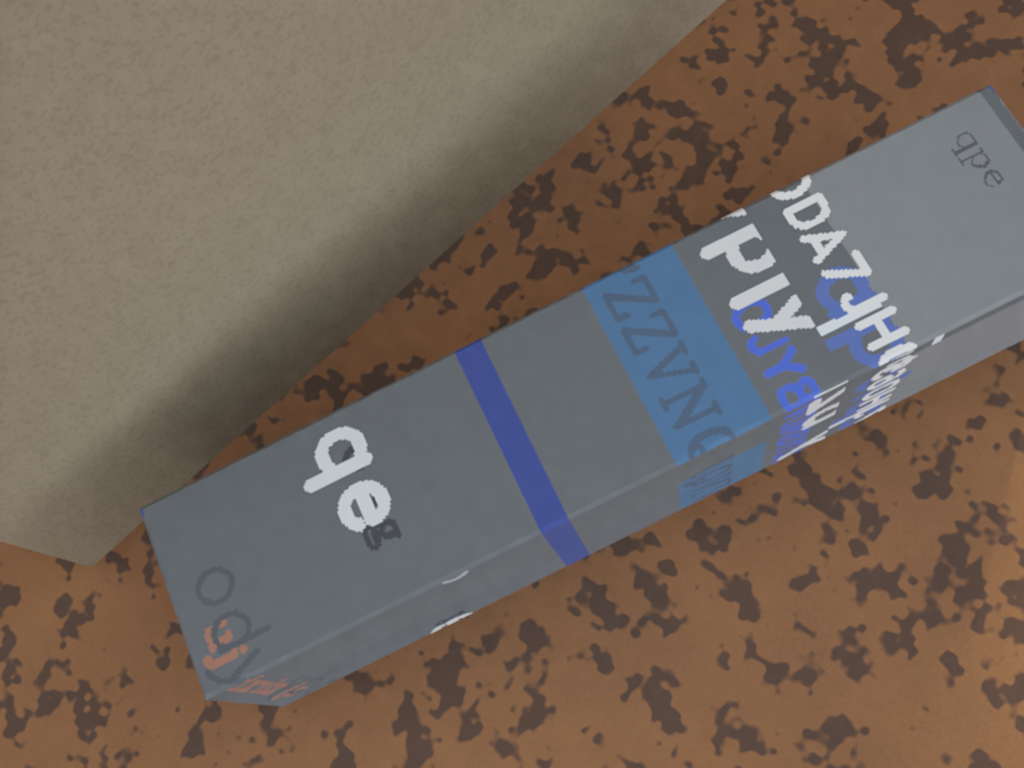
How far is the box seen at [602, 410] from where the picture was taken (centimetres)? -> 21.7 centimeters
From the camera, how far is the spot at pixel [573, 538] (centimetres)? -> 22.9 centimeters
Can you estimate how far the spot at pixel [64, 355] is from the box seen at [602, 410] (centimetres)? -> 10.0 centimeters
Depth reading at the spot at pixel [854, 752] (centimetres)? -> 23.2 centimeters
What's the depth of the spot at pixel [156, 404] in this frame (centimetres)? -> 24.0 centimeters
